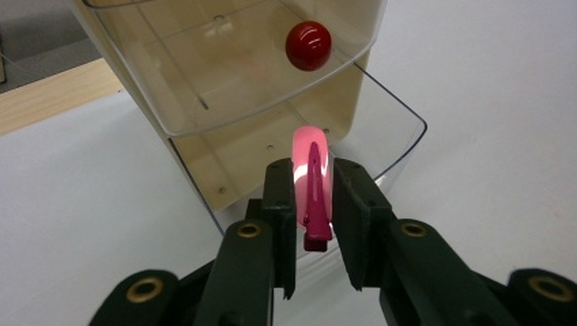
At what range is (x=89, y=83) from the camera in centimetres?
33.2

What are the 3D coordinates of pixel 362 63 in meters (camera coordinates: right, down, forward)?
(0.046, -0.062, 0.182)

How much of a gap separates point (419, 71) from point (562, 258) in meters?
0.204

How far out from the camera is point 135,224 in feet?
0.723

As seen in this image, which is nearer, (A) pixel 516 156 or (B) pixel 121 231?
(B) pixel 121 231

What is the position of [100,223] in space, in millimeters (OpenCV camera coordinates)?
(-142, 45, 221)

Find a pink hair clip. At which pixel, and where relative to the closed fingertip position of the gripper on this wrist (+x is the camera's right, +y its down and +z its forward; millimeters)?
(312,186), offset (-1, 1, -11)

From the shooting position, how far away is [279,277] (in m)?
0.080

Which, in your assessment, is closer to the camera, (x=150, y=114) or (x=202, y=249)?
(x=150, y=114)

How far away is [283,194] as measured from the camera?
8.4 cm

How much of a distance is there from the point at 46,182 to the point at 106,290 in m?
0.112

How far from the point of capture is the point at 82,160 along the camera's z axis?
0.251 meters

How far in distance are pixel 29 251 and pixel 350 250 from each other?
0.242 meters

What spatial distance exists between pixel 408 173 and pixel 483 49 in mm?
205

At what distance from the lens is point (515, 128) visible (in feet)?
0.890

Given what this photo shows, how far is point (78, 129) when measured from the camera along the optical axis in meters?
0.270

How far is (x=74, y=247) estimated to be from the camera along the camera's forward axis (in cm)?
21.1

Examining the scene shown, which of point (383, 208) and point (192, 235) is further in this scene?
point (192, 235)
